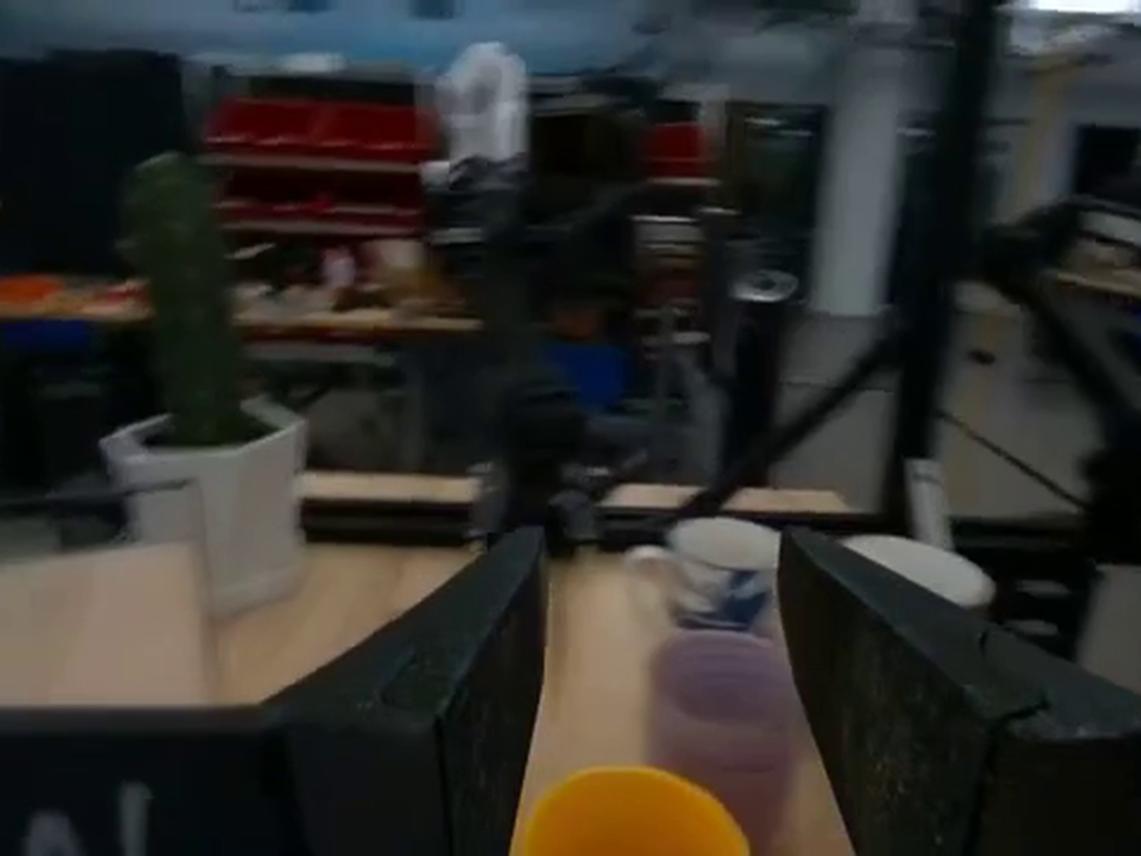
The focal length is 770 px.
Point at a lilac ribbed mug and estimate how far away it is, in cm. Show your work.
Position in the image: (726, 714)
Edge pixels: (646, 734), (796, 745)
Size in the image = √((796 − 646)² + (745 − 734)²) = 150 px
True size ≈ 7.6 cm
Distance from the camera = focal length × true size / size in the image = 770 × 7.6 / 150 = 39.0 cm
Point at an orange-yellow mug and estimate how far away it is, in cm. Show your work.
Position in the image: (619, 809)
Edge pixels: (536, 810), (726, 810)
Size in the image = 726 − 536 = 190 px
True size ≈ 7.9 cm
Distance from the camera = focal length × true size / size in the image = 770 × 7.9 / 190 = 32.0 cm
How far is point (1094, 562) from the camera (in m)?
0.757
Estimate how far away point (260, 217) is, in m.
3.559
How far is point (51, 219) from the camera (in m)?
3.312
